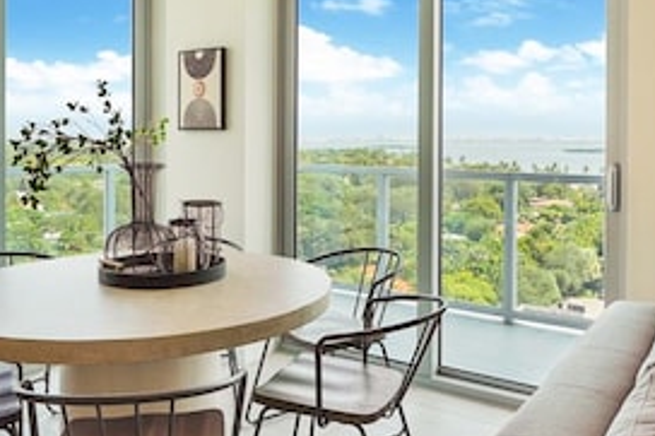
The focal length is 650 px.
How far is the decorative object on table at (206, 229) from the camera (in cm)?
248.5
